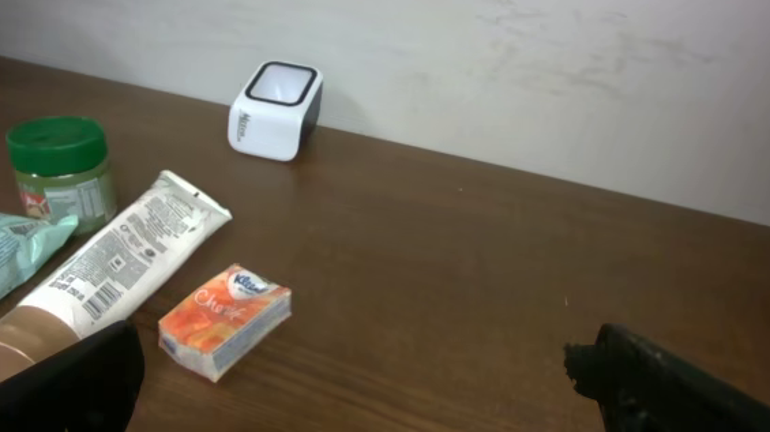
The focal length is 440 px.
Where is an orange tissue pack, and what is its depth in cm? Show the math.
Pixel: (226, 315)
Edges: (175, 361), (266, 280)
Span in the image = √((266 − 175)² + (361 − 280)²) = 122 px
Physical span ≈ 7.6 cm
Distance = focal length × physical span ÷ span in the image = 440 × 7.6 ÷ 122 = 27.4 cm
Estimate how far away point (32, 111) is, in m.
0.58
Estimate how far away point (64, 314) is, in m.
0.25
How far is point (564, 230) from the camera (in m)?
0.48
